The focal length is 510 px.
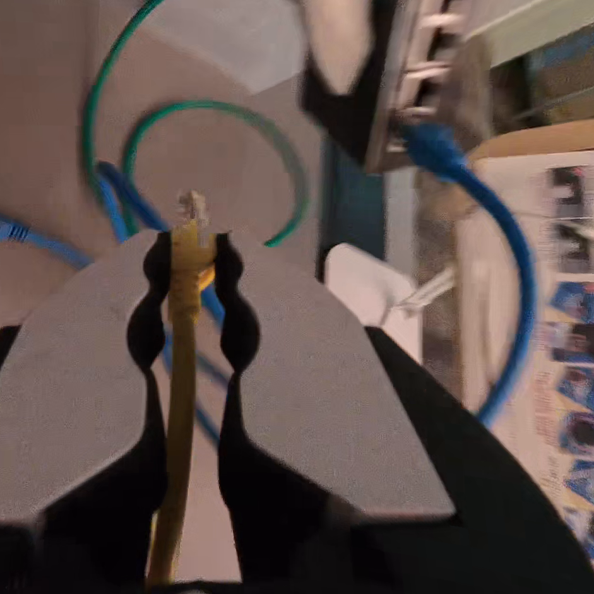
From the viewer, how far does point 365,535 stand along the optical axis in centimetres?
6.7

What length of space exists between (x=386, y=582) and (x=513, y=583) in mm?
14

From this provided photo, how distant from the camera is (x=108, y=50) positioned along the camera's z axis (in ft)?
1.11

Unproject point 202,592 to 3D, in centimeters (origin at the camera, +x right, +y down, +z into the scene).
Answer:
(-1.1, 3.1, 5.4)

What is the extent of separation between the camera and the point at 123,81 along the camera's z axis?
13.56 inches

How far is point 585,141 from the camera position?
16.48 inches

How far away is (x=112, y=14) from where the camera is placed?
34.3 centimetres

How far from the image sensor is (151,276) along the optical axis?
0.11 meters

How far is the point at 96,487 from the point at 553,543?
0.186ft

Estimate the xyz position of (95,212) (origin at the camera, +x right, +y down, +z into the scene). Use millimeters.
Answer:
(-137, -57, 314)

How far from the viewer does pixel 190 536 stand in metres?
0.34

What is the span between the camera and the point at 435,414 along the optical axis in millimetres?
85
